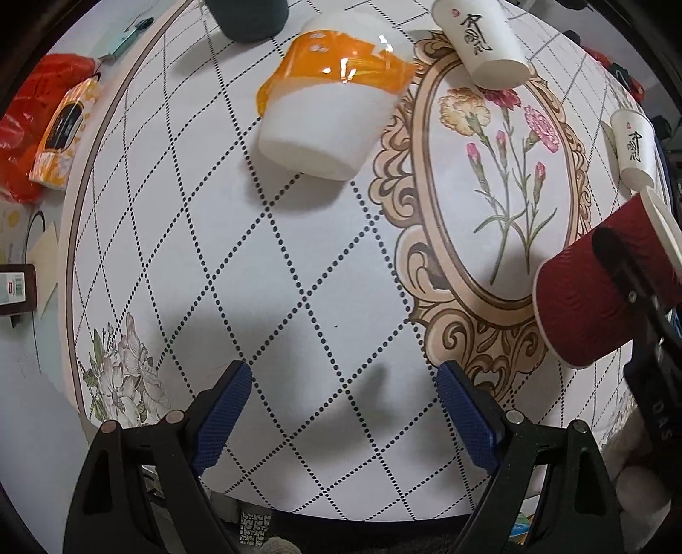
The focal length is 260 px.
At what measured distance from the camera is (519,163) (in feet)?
0.67

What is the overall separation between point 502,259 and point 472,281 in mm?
40

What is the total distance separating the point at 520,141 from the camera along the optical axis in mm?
204

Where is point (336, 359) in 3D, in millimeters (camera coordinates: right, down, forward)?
(-4, 61, 216)

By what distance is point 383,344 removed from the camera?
0.21 meters

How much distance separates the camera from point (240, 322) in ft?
0.71

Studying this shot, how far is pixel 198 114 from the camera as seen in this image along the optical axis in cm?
20.7

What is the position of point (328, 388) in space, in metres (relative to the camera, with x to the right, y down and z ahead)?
(-0.011, 0.089, 0.218)

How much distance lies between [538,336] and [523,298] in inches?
1.93

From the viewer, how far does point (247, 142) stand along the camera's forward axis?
0.21m

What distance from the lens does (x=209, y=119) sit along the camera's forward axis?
0.21 metres

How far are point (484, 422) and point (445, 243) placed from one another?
0.17 m

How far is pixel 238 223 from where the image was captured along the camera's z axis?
0.21m

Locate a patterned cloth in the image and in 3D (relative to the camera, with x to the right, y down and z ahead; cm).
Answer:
(299, 256), at (-3.5, -2.6, 21.3)

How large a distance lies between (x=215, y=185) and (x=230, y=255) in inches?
2.79
